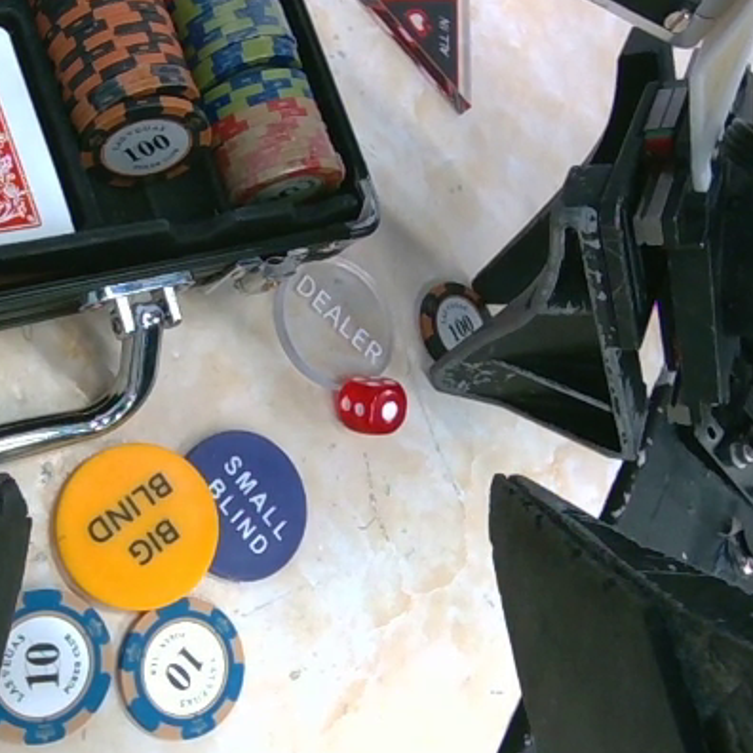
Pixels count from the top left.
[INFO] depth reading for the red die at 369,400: 279 mm
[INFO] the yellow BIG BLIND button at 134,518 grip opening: 48 mm
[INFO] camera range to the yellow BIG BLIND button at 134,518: 239 mm
